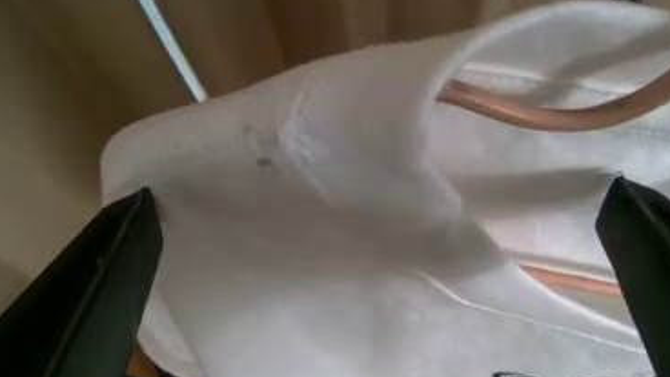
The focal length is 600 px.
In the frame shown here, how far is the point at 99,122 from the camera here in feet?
2.484

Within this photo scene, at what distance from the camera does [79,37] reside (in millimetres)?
638

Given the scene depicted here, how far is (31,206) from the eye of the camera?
2.682ft

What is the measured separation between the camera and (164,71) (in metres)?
0.724

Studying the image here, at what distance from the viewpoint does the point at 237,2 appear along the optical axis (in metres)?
0.691

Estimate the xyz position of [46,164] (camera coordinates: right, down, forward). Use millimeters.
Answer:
(-372, -30, 767)

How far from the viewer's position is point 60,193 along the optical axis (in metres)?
0.827

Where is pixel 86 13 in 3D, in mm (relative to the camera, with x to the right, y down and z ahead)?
(-253, -177, 616)

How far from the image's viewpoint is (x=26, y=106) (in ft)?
2.228

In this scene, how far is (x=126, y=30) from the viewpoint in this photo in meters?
0.651

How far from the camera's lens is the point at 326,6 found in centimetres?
75.2
